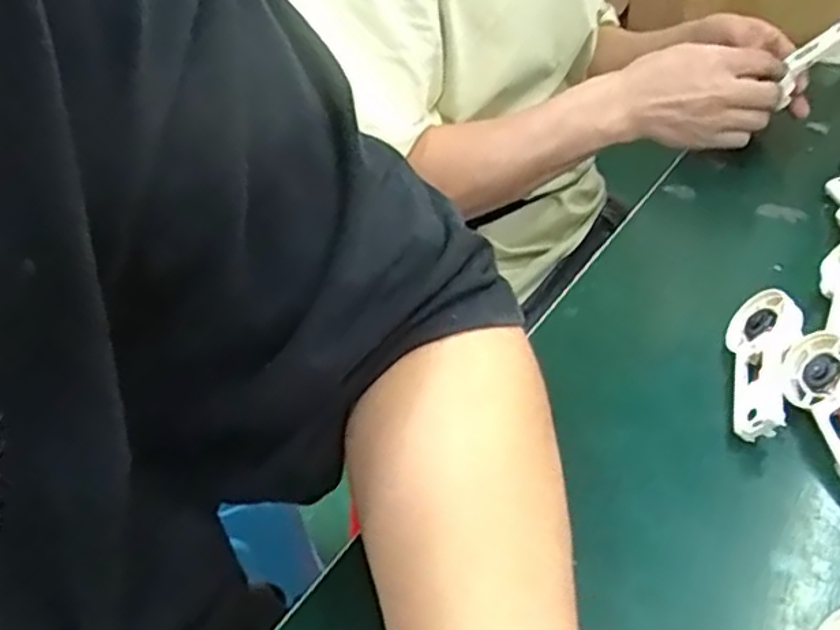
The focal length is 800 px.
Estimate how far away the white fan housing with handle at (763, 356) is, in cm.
39.6
